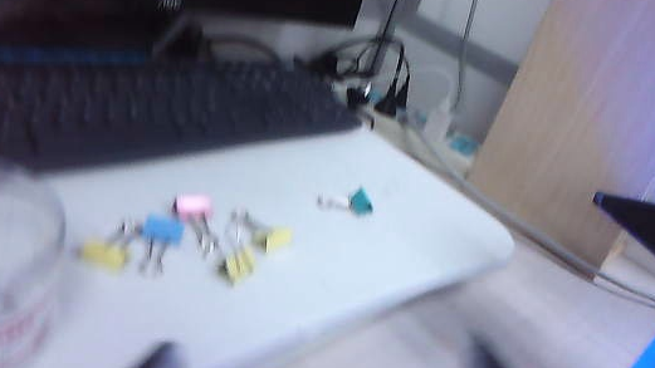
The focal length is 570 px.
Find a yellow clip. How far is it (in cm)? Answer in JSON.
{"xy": [110, 256], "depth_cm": 35.7}
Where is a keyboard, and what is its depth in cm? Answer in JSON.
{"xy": [43, 116], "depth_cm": 43.1}
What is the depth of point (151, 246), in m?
0.383
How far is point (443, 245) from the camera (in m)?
0.520
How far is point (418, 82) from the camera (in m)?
0.939
